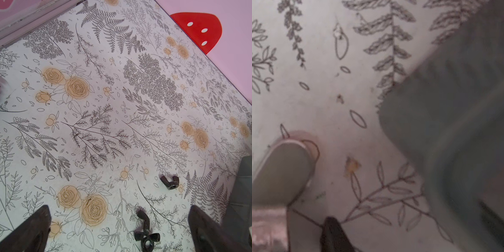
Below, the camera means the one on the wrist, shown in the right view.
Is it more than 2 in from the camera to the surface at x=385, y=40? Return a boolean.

true

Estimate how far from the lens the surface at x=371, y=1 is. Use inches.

3.5 in

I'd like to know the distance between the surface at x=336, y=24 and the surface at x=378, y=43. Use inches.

0.6 in

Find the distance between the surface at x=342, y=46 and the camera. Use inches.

3.5 in

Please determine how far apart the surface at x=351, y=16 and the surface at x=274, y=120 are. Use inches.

1.5 in

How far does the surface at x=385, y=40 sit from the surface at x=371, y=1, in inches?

0.5 in

